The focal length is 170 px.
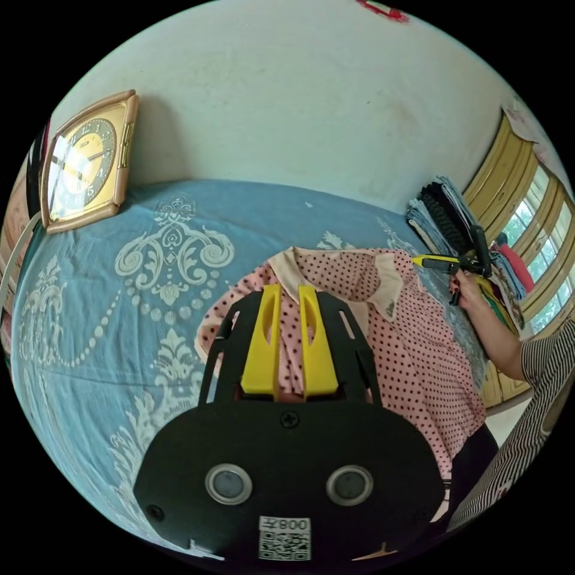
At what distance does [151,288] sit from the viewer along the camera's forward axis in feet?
0.658

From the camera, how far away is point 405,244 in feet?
1.851

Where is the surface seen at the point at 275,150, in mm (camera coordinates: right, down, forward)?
(-39, -428, 399)

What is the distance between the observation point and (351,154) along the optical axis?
46.2cm

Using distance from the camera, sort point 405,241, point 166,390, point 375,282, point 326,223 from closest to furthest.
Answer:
point 166,390
point 375,282
point 326,223
point 405,241

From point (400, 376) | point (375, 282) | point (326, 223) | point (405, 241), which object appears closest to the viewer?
point (400, 376)

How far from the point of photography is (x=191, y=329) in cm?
19.4

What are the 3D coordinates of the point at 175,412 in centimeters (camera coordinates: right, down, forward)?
(-12.7, 13.4, 13.4)

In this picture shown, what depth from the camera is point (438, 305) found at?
14.07 inches

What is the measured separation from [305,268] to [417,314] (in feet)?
0.966

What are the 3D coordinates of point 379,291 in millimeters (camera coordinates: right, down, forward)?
(190, -4, 324)

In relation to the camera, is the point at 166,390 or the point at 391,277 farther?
the point at 391,277

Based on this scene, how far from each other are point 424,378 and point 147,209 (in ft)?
2.269

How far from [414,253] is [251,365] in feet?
2.420

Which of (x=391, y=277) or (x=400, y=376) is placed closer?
(x=400, y=376)

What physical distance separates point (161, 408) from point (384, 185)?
3.244 feet

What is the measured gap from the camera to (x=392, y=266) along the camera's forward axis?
0.375m

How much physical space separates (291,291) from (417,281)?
40.0 cm

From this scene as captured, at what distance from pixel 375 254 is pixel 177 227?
1.472 feet

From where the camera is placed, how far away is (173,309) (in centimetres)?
19.8

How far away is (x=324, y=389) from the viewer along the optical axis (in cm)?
6.1

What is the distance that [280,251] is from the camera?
1.020ft
